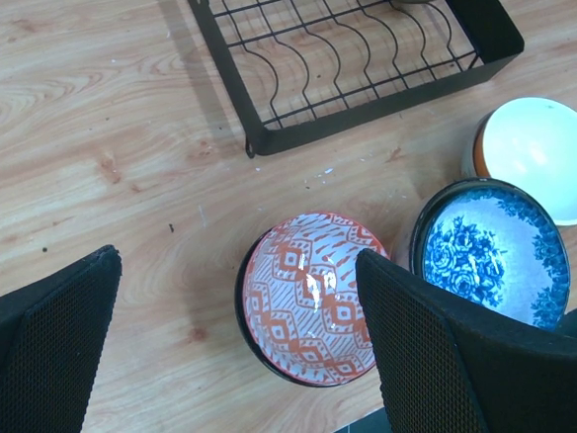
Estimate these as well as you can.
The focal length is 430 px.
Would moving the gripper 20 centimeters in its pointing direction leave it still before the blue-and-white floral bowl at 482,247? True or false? false
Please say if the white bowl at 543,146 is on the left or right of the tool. right
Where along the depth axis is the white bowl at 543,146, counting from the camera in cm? 39.5
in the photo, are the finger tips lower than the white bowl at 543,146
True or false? true
